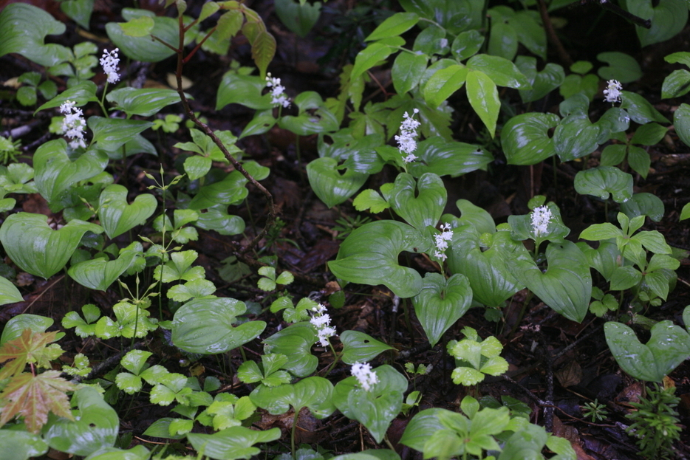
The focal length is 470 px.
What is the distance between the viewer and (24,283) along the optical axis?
271 centimetres

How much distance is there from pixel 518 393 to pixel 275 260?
58.8 inches

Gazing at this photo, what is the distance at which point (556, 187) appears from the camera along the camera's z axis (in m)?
3.11

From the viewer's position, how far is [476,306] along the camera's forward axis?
93.4 inches

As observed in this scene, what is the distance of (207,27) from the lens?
14.5ft

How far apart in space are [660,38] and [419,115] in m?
1.61

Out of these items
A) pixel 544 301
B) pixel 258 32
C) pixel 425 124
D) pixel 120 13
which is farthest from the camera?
pixel 120 13

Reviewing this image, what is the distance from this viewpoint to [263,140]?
391cm

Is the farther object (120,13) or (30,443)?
(120,13)

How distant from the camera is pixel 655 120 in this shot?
2.70 meters

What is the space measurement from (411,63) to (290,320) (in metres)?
1.66

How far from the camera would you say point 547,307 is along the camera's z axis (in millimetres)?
2641

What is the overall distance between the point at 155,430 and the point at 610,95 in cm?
293

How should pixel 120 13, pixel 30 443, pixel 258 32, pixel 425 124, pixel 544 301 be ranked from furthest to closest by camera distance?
pixel 120 13 → pixel 425 124 → pixel 258 32 → pixel 544 301 → pixel 30 443

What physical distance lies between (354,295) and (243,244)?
0.85 meters

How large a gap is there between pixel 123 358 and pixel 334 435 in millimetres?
1002

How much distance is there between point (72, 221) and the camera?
2.47 meters

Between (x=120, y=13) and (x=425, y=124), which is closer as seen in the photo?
(x=425, y=124)

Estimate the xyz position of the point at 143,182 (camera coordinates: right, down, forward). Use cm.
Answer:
(-150, -35, 347)

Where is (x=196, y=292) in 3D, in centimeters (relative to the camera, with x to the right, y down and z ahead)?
(-73, 31, 231)

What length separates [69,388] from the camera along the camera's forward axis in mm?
1737

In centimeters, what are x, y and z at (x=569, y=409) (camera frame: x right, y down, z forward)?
(105, 84, 218)

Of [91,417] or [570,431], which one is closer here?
[91,417]
